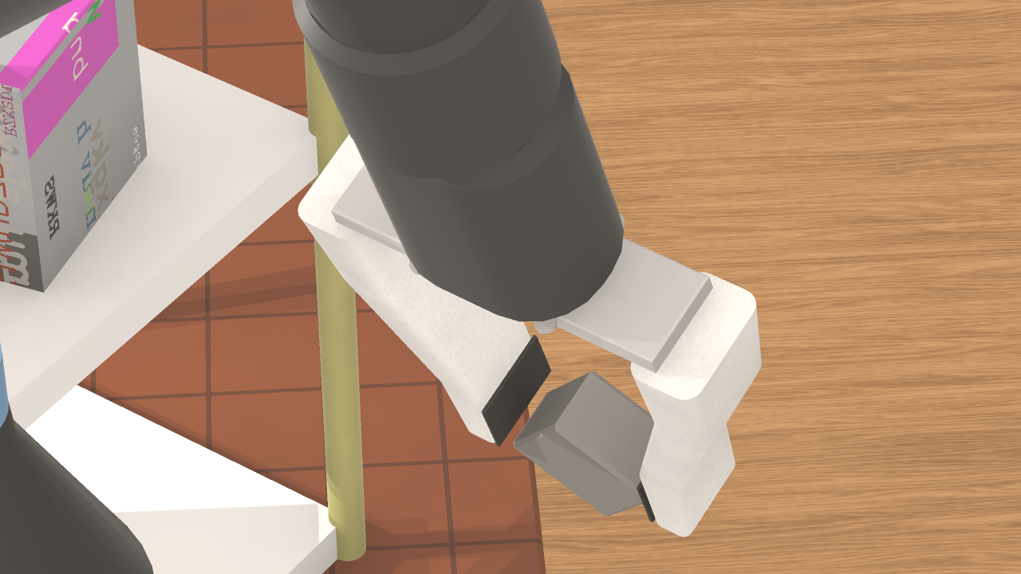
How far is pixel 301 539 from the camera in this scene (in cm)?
119.5

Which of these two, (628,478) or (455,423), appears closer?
(628,478)

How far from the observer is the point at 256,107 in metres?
1.10

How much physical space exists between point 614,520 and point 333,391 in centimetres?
138.5

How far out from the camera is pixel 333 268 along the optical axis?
112.6 cm

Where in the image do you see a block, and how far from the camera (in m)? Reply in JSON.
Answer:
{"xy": [590, 442], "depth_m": 0.887}

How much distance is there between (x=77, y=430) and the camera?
4.052ft

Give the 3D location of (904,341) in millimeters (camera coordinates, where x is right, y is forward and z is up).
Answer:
(285, 2670, -39)

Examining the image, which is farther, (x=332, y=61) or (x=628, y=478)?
(x=628, y=478)

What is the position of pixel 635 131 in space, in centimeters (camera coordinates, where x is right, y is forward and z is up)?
(9.6, 285.7, 12.0)

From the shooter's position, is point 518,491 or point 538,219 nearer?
point 538,219

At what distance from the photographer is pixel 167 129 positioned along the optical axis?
43.19 inches

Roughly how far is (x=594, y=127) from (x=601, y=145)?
2.3 centimetres

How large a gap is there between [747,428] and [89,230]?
157.2 cm

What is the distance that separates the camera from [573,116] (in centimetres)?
76.5

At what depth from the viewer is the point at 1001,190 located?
110.26 inches

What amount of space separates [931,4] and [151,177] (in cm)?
196.1

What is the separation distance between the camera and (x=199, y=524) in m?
1.20
